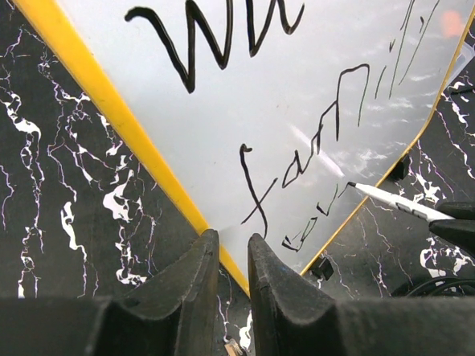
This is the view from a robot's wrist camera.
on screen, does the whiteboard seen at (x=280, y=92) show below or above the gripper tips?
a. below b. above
b
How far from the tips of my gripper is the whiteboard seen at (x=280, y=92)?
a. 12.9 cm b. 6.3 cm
b
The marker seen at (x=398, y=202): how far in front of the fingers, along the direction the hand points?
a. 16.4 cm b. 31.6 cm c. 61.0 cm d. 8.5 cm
d
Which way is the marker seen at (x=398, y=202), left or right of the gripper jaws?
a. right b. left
a
